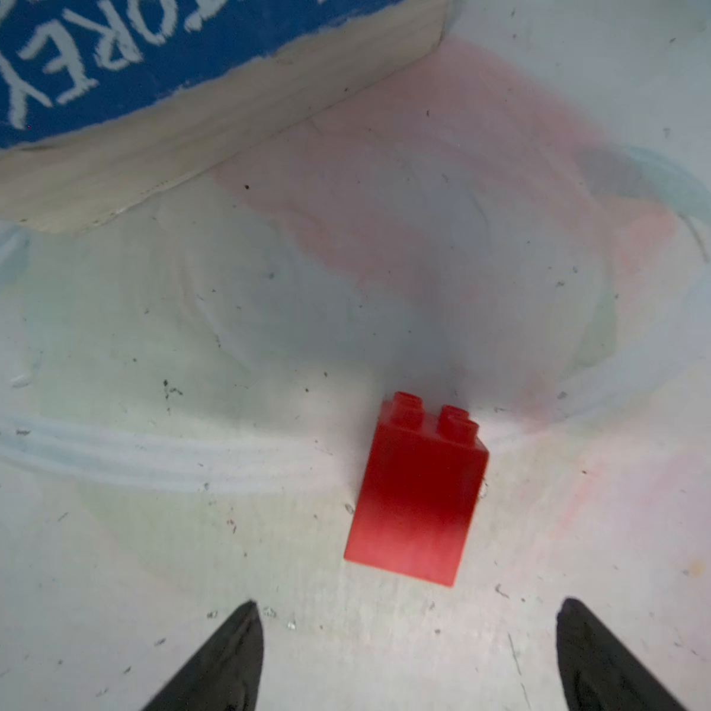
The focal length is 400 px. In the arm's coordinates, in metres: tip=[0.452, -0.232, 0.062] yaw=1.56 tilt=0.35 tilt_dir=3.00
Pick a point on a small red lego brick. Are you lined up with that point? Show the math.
Small red lego brick: pixel (416, 497)
Spot straight below the gripper: (406, 563)
Error right in the image ≈ 0.003 m
Error up in the image ≈ 0.018 m
Image right, in the arm's axes = (cos(yaw), sin(yaw)) = (cos(1.56), sin(1.56)) = (0.011, 1.000)
Image up, in the arm's axes = (-sin(yaw), cos(yaw)) = (-1.000, 0.011)
Move = error right × image right + error up × image up = 0.003 × (0.011, 1.000) + 0.018 × (-1.000, 0.011) = (-0.018, 0.003) m
Goal = tip + move = (0.452, -0.232) + (-0.018, 0.003) = (0.434, -0.229) m
Distance to move = √((-0.018)² + 0.003²) = 0.018 m
Lined up (within 0.02 m)? 0.018 < 0.02, so yes
